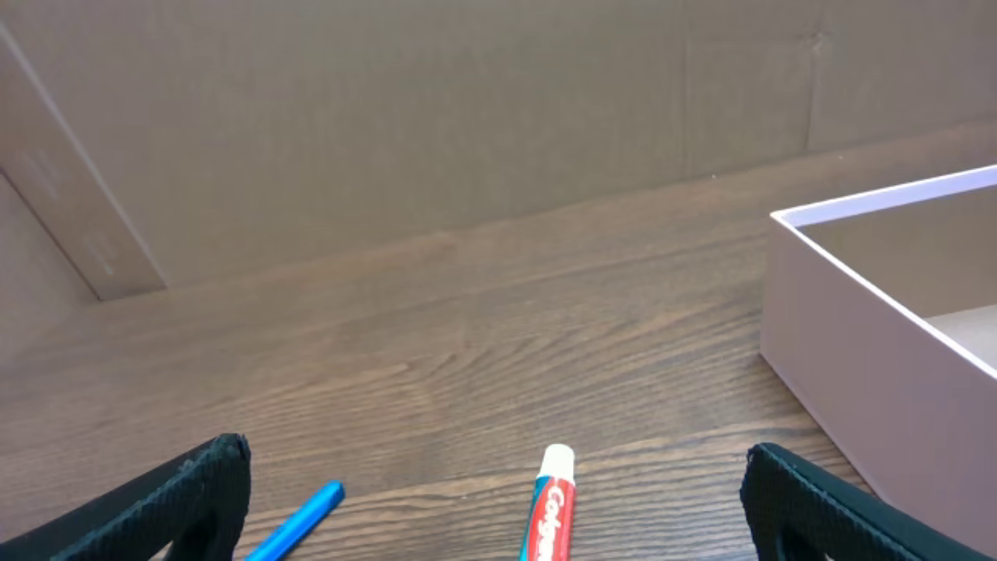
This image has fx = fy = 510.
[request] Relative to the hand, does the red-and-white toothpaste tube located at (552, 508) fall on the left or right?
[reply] right
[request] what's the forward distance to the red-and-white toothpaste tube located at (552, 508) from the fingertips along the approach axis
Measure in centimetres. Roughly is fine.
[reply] 10 cm
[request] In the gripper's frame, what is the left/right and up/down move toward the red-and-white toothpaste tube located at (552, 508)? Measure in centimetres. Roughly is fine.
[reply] 3 cm right and 14 cm down
